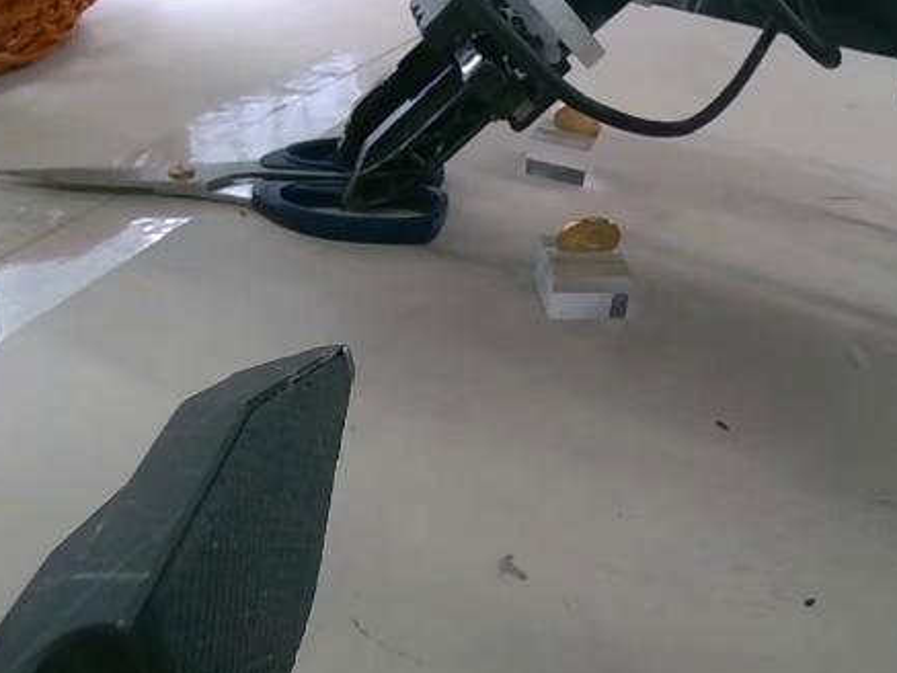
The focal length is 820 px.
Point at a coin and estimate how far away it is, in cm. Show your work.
Position in the image: (588, 234)
Endpoints: (557, 235), (620, 235)
Span in pixels = 620 − 557 = 63 px
True span ≈ 2.2 cm
Depth = focal length × true span ÷ span in pixels = 820 × 2.2 ÷ 63 = 28.6 cm
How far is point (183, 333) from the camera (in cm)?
24.8
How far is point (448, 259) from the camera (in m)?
0.307
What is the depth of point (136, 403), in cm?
22.1
